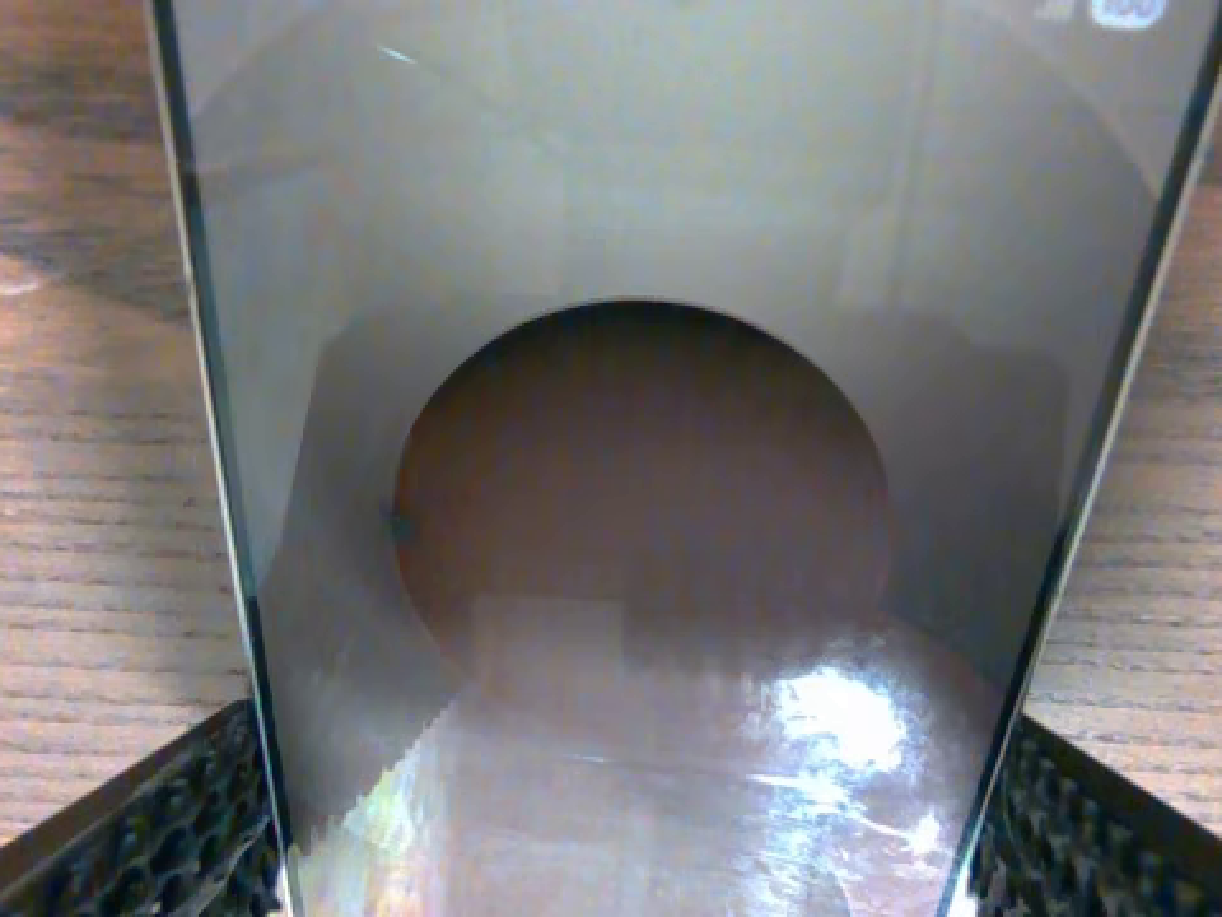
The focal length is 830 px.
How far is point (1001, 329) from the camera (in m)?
0.074
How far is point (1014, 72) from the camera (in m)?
0.065
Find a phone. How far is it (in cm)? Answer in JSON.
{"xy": [675, 271], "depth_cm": 7.1}
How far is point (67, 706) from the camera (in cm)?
9.5
